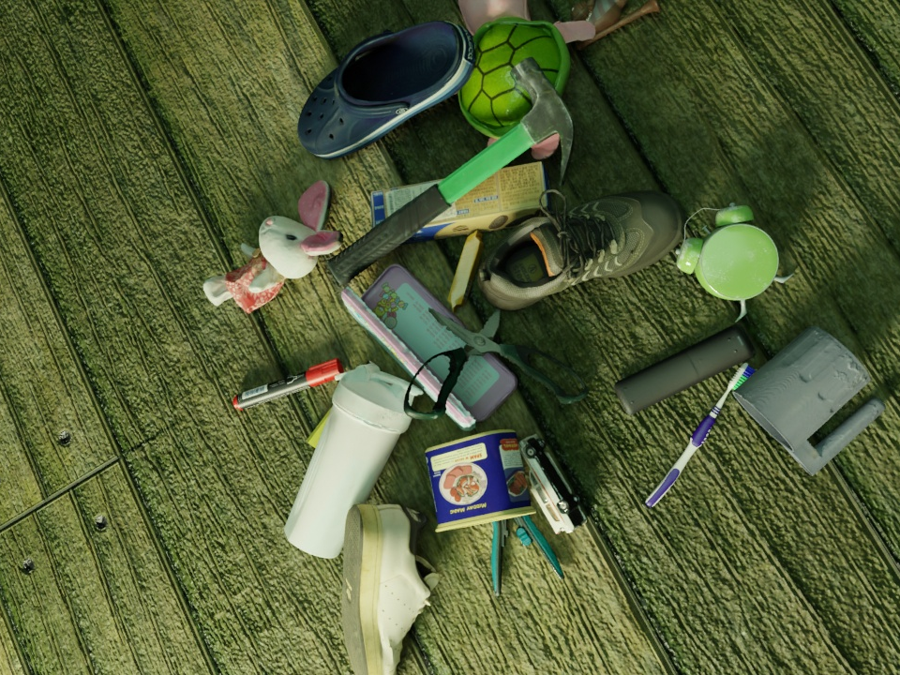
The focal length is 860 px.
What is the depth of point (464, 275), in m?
0.995
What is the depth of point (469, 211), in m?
0.971
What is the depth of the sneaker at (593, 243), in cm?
91.5
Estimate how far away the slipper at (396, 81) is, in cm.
99.3
